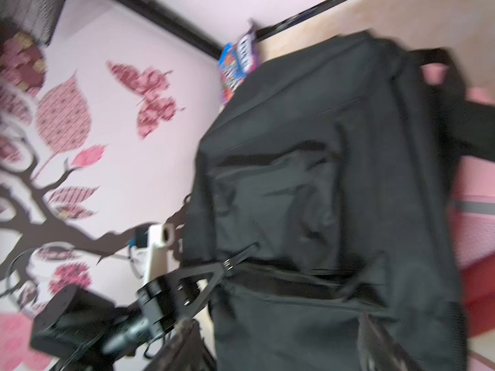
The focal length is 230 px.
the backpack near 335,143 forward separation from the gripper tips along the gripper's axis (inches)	6.3
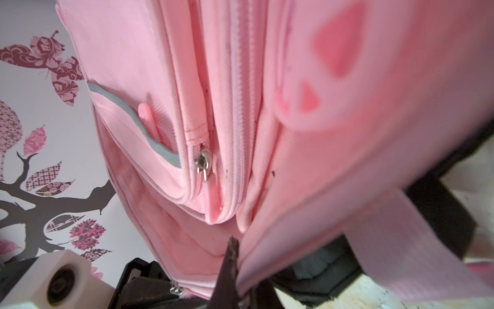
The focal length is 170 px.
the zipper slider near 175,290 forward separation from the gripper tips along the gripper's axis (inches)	0.7
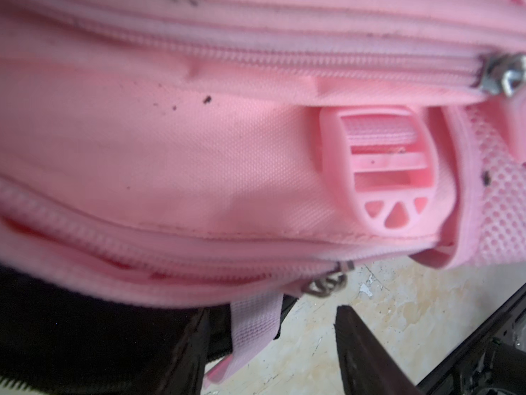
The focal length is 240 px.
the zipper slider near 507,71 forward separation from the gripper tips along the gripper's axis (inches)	0.6
